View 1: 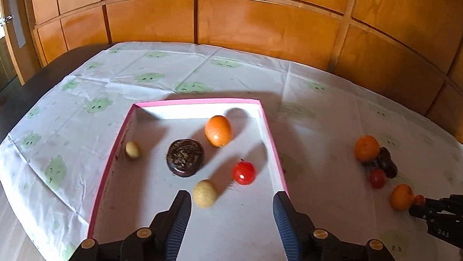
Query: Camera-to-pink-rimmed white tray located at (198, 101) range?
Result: 27.0 cm.
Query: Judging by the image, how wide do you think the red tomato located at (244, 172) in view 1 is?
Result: 2.6 cm.
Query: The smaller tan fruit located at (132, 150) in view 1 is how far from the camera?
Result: 21.8 cm.
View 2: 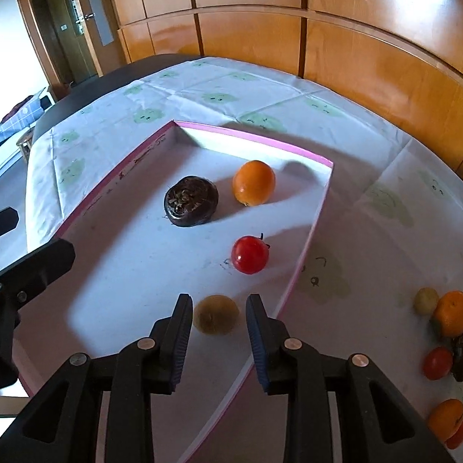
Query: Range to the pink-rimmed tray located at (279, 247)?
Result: 17.1 cm.
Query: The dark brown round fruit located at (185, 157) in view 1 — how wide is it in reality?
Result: 4.2 cm.
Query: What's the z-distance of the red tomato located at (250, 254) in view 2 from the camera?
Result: 14.8 cm.
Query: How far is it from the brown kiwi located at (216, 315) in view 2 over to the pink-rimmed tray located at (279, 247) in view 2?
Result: 7.3 cm.
